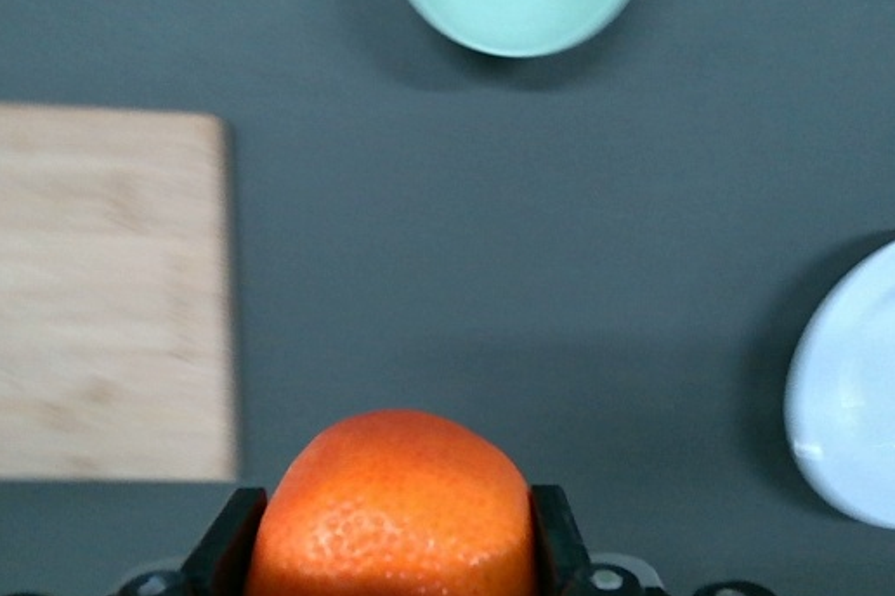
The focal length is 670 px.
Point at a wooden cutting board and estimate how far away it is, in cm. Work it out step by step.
Position in the image: (58, 331)
Edges: (58, 108), (58, 477)
Size in pixels = 477 - 108 = 369 px
Physical size: about 23.9 cm
Depth = focal length * physical size / size in pixels = 670 * 23.9 / 369 = 43.4 cm
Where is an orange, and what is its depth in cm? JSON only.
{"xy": [392, 588], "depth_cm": 12.9}
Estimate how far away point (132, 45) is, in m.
0.395
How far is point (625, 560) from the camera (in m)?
0.497
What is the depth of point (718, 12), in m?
0.410
